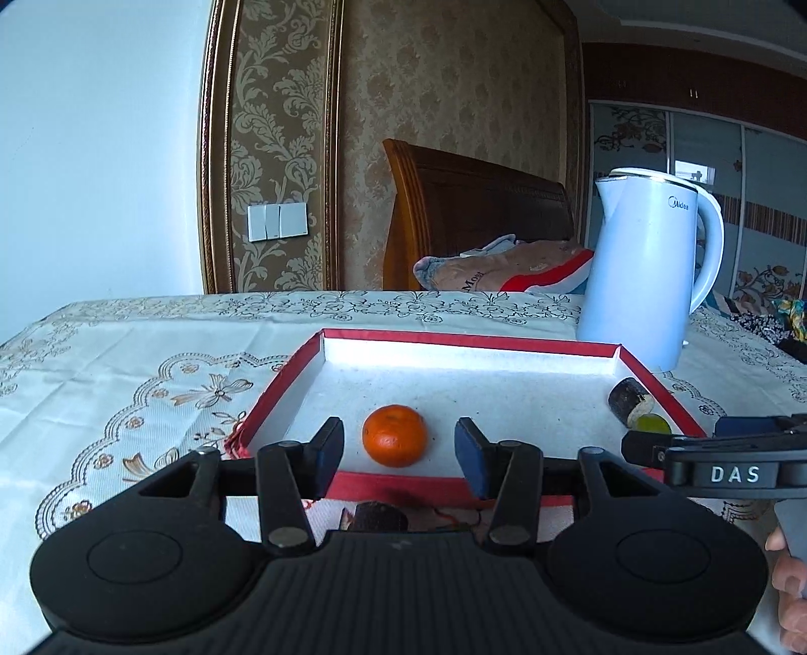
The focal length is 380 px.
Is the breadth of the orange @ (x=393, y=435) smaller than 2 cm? no
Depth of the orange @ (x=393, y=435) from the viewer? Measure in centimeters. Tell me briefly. Somewhere near 23 cm.
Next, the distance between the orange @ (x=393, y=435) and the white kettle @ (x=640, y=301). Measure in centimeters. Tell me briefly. Close to 32 cm.
